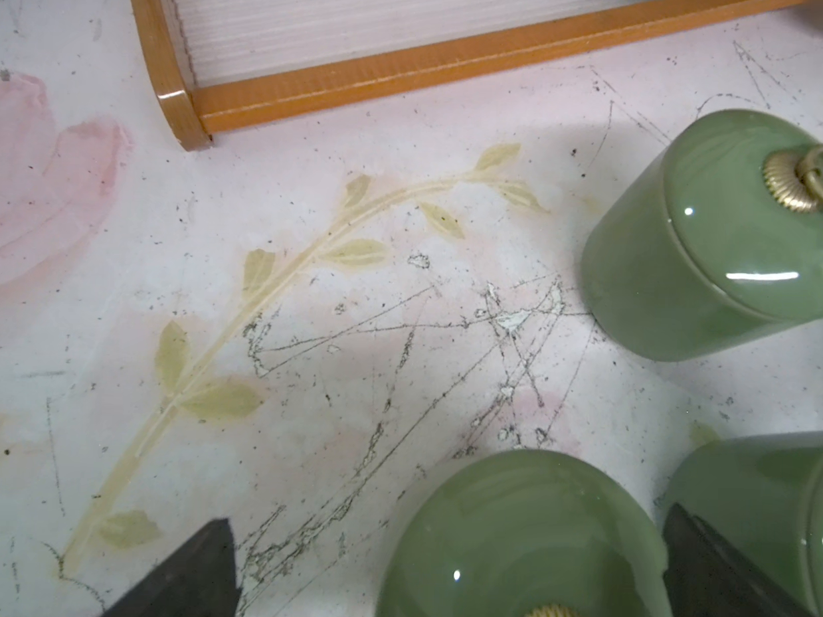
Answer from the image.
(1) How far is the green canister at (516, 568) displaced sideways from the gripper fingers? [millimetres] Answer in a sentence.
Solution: To line the gripper up with the green canister at (516, 568), it needs to move 13 mm to the right.
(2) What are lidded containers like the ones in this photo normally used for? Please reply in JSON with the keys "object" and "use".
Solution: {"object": "lidded container", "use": "storing small items or dry goods"}
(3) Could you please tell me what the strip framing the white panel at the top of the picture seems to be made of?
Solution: It seems to be made of varnished wood.
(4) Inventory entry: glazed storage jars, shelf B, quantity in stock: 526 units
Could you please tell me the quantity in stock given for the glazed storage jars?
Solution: The quantity in stock is 526 units.
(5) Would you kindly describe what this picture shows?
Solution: The picture shows three glossy green containers on a worn, scratched white surface painted with a leafy branch and a pink flower, with part of a wood-framed white panel at the top.
